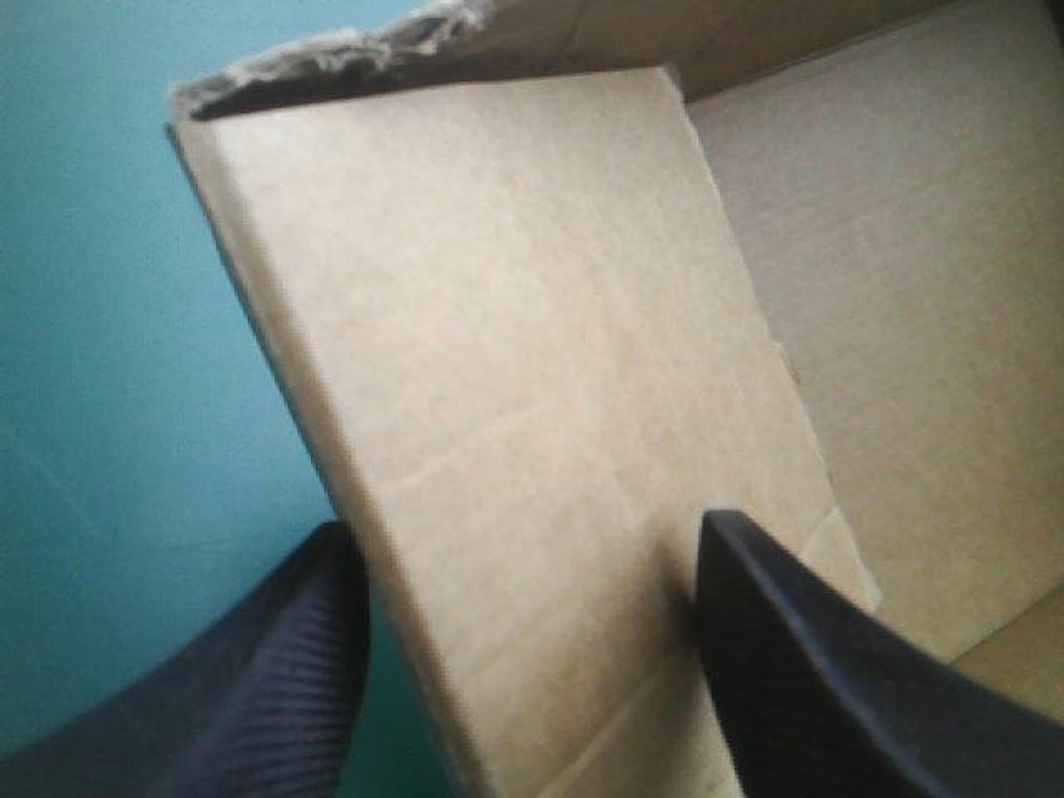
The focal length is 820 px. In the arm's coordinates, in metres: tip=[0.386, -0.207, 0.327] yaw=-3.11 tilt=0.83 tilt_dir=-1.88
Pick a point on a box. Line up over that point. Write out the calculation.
Box: at (552, 336)
Spot straight below the gripper: (537, 574)
Gap right in the picture ≈ -0.002 m
Gap up in the picture ≈ 0.032 m
Picture right, in the arm's axes = (cos(yaw), sin(yaw)) = (cos(-3.11), sin(-3.11)) = (-1.000, -0.032)
Picture up, in the arm's axes = (-sin(yaw), cos(yaw)) = (0.032, -1.000)
Move = gap right · picture right + gap up · picture up = -0.002 · (-1.000, -0.032) + 0.032 · (0.032, -1.000) = (0.003, -0.032) m
New position = tip + move = (0.386, -0.207) + (0.003, -0.032) = (0.389, -0.239) m
Distance to move = √(0.003² + (-0.032)²) = 0.032 m
Lined up to begin with (within 0.02 m)? 0.032 ≥ 0.02, so no
